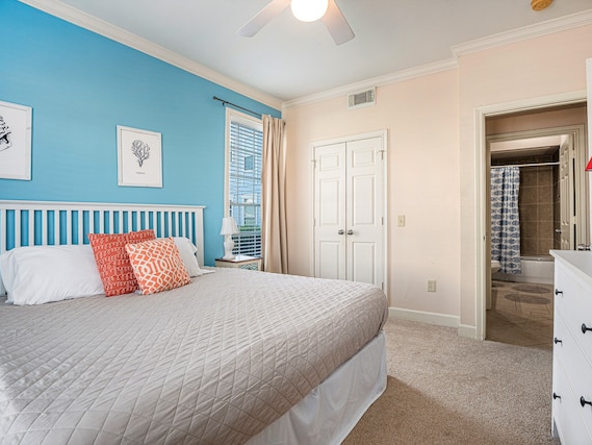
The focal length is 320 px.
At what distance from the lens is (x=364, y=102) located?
151 inches

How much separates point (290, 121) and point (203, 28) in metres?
1.92

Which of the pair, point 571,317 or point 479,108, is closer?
point 571,317

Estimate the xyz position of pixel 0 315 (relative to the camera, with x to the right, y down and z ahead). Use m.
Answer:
(-1.45, 0.46, 1.58)

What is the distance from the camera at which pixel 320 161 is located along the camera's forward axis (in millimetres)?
4185

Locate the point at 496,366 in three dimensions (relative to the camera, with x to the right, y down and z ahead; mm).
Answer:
(1521, 1088, 2414)

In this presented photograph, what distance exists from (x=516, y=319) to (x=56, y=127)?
4.76 meters

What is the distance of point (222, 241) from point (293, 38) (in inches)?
85.6

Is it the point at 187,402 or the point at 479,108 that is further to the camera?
the point at 479,108

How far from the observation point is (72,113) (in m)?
2.44

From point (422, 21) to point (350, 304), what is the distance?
2.38m

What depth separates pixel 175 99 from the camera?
124 inches

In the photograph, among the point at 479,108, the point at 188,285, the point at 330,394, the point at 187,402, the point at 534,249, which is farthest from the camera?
the point at 534,249

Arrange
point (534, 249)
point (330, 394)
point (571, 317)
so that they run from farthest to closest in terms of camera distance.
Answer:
point (534, 249)
point (330, 394)
point (571, 317)

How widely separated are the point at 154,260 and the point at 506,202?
652cm

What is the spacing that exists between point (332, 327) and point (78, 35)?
2839mm

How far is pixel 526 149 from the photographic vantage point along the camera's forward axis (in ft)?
18.4

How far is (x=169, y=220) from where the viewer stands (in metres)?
3.04

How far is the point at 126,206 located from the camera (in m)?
2.74

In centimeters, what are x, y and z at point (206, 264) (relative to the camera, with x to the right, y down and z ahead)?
(-96, 45, 345)

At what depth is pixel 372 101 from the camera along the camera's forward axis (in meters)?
3.77

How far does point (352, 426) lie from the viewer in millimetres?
1730

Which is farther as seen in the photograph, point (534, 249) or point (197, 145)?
point (534, 249)
